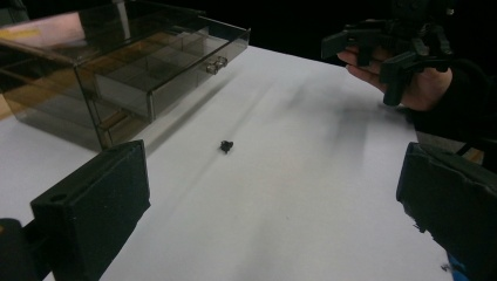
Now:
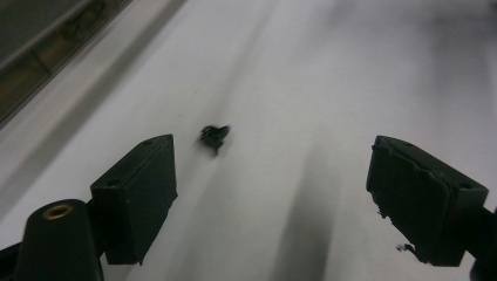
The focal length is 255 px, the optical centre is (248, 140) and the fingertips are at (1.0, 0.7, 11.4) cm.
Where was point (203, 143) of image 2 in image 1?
[220, 148]
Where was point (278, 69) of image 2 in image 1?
[259, 124]
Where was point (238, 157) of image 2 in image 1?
[236, 156]
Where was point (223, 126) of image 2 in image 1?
[230, 141]
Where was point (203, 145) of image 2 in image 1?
[220, 150]
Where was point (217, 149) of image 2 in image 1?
[226, 152]
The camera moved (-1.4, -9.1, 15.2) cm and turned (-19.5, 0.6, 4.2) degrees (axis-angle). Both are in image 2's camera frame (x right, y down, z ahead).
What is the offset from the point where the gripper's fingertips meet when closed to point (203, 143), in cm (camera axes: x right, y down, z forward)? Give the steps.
Match in image 1: (220, 148)
Lens distortion: small
Without the rotation = (220, 148) rotated by (19.5, -0.6, -4.2) degrees = (213, 61)
Parallax in y = 61 - 143 = -82 px
Pixels from centre = 61 - 140 = -79 px
Depth = (focal length * move down - pixels from centre * move ahead) / parallax = (255 * (-9.1) - (-79) * 15.2) / (-82) = (-2320.5 - (-1200.8)) / (-82) = -1119.7 / (-82) = 13.7 cm
Right of the camera = (x - centre x) * depth / focal length = (203 - 248) * 13.7 / 255 = -2.4 cm
Down from the camera = (y - centre y) * depth / focal length = (143 - 140) * 13.7 / 255 = 0.2 cm
Offset = (right, down, depth) - fingertips = (-2.4, 0.2, 13.7) - (1.0, 0.7, 11.4) = (-3.4, -0.5, 2.3) cm
Between the fingers? no
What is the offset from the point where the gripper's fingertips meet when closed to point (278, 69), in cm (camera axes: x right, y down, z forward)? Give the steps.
Match in image 1: (259, 124)
Lens distortion: small
Without the rotation = (259, 124) rotated by (19.5, -0.6, -4.2) degrees = (252, 31)
Parallax in y = 31 - 69 = -38 px
Pixels from centre = 31 - 140 = -109 px
Depth = (focal length * move down - pixels from centre * move ahead) / parallax = (255 * (-9.1) - (-109) * 15.2) / (-38) = (-2320.5 - (-1656.8)) / (-38) = -663.7 / (-38) = 17.5 cm
Right of the camera = (x - centre x) * depth / focal length = (278 - 248) * 17.5 / 255 = 2.1 cm
Down from the camera = (y - centre y) * depth / focal length = (69 - 140) * 17.5 / 255 = -4.9 cm
Offset = (right, down, depth) - fingertips = (2.1, -4.9, 17.5) - (1.0, 0.7, 11.4) = (1.1, -5.6, 6.1) cm
Between the fingers? no
